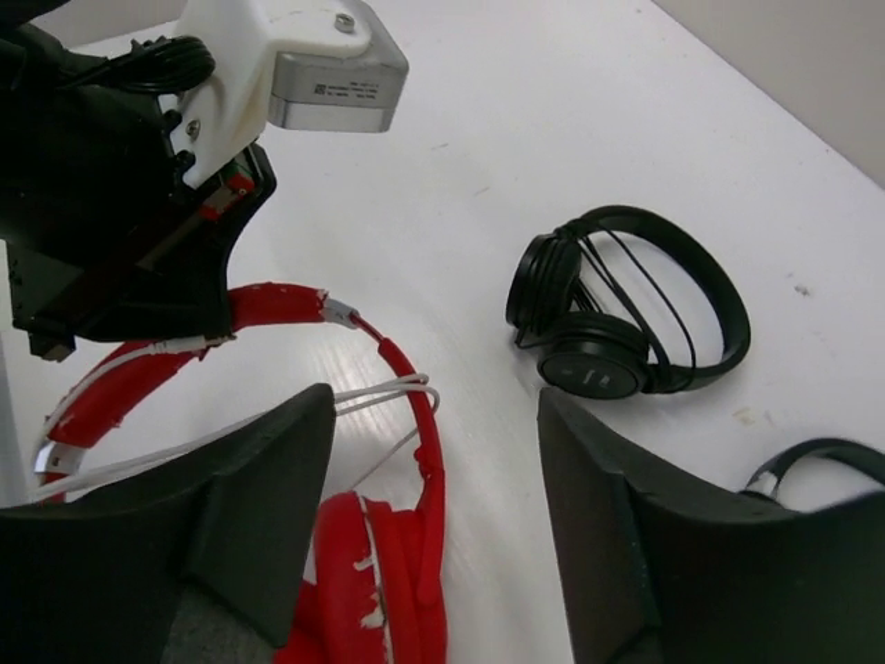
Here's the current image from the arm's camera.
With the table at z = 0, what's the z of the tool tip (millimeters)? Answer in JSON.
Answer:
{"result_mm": 207}
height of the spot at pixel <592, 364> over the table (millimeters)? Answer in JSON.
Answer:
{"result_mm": 44}
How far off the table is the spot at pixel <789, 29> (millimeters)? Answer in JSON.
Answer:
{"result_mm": 58}
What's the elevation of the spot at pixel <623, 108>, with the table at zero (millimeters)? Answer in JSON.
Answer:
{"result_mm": 0}
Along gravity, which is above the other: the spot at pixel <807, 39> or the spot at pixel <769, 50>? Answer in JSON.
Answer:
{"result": "spot at pixel <807, 39>"}
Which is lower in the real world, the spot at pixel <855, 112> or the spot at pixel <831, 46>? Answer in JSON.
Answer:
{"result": "spot at pixel <855, 112>"}
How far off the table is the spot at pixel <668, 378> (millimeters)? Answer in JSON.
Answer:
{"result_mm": 41}
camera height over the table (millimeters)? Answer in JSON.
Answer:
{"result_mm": 347}
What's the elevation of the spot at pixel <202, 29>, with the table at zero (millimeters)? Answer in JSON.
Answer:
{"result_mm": 251}
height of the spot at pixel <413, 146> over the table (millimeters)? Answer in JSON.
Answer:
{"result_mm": 0}
